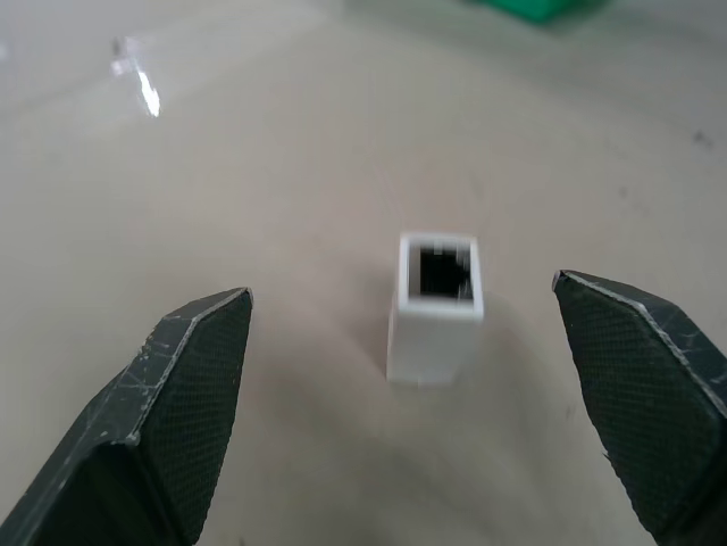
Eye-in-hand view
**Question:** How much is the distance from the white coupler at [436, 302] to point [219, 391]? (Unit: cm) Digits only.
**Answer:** 4.3

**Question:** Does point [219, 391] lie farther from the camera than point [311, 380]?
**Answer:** no

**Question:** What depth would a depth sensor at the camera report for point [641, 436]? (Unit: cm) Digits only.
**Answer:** 7.1

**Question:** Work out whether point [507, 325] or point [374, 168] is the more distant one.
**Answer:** point [374, 168]

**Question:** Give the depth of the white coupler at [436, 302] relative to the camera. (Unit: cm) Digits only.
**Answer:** 8.7

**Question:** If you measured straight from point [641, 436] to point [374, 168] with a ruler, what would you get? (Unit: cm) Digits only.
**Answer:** 10.8

